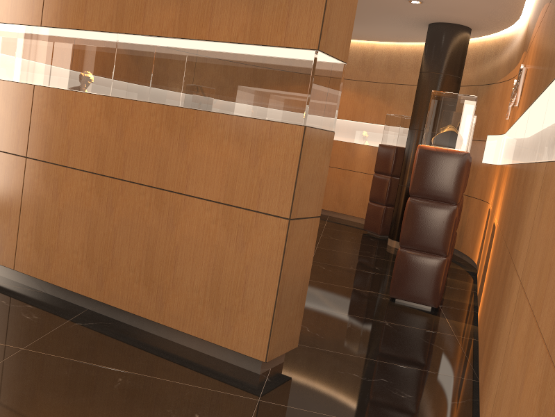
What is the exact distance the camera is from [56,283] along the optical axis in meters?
4.26

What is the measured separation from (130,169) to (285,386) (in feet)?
5.42

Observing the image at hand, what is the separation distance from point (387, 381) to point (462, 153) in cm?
256

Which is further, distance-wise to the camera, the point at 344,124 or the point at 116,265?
the point at 344,124

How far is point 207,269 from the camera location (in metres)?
3.66

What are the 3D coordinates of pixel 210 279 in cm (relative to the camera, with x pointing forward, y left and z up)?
(364, 40, -42)

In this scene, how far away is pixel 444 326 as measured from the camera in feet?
17.4

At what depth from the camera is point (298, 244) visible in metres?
3.54

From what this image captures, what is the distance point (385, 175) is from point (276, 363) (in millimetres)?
6745

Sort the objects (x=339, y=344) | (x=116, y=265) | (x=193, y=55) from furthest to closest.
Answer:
1. (x=339, y=344)
2. (x=116, y=265)
3. (x=193, y=55)

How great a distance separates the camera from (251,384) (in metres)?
3.41

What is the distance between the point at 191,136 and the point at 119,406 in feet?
5.22

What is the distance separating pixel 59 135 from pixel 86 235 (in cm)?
72

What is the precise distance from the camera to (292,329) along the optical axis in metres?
3.71

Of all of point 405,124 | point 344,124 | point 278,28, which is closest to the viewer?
point 278,28

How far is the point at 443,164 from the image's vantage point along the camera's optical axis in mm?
5628

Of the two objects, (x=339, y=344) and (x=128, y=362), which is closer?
(x=128, y=362)

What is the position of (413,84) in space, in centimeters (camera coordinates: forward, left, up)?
(1080, -237, 216)

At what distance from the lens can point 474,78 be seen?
956cm

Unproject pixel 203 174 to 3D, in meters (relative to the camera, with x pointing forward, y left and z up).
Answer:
(3.65, 0.44, 0.20)

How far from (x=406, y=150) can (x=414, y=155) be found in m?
0.22

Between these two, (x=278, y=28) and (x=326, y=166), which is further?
(x=326, y=166)

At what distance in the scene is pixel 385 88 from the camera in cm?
1119
